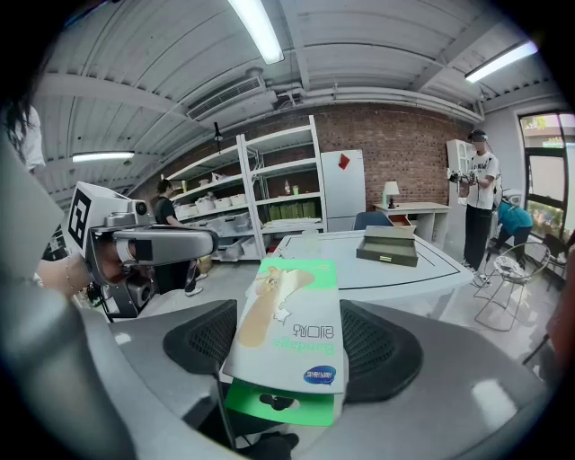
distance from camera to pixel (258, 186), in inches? 94.8
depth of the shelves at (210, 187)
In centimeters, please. 205.0
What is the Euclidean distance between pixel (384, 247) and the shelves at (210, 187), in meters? 2.440
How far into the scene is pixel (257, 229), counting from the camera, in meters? 1.995
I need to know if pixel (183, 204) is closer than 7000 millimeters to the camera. Yes
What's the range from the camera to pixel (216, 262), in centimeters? 258.4
